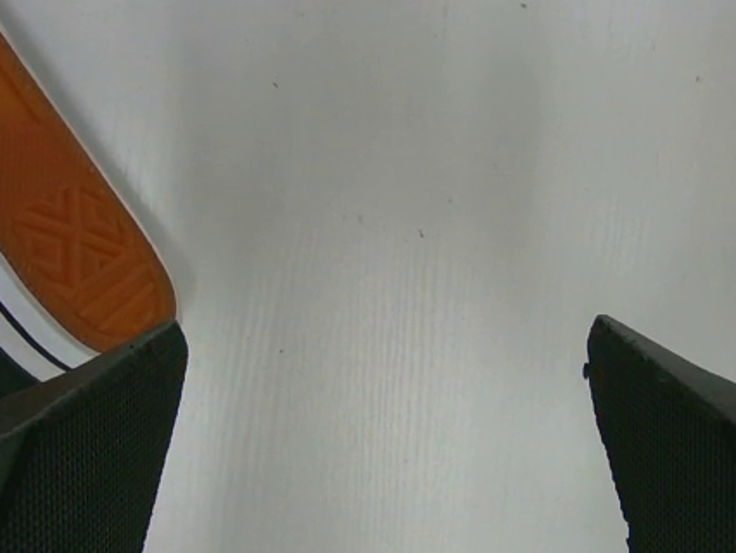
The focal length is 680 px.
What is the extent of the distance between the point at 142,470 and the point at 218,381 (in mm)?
164

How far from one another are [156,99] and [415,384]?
16.5cm

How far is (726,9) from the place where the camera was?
32.1 cm

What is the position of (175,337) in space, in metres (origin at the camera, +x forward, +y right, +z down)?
(0.147, -0.041, 0.013)

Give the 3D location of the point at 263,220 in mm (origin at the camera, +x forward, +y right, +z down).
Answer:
(285, -44, -24)

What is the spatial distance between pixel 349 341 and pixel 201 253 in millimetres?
74

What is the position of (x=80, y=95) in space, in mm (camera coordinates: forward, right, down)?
(262, -112, -70)

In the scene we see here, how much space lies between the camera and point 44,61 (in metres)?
0.258

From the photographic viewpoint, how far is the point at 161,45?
0.266 m

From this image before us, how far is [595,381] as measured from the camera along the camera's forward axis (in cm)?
14.3

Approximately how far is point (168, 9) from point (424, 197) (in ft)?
0.427

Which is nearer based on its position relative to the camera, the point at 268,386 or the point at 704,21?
the point at 268,386

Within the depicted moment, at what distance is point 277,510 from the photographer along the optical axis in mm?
303

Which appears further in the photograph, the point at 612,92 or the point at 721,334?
the point at 721,334

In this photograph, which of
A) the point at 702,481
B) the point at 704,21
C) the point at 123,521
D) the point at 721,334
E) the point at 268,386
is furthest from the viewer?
the point at 721,334

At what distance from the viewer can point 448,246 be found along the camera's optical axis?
305mm

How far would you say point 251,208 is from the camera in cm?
28.3

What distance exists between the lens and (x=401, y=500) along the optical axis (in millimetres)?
316

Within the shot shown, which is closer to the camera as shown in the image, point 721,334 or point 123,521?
point 123,521

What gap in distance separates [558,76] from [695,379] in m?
0.230

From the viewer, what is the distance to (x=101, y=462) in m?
0.109

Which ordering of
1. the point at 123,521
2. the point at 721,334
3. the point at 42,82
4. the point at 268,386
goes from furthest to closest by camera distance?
the point at 721,334 → the point at 268,386 → the point at 42,82 → the point at 123,521

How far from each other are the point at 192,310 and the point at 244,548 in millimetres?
109
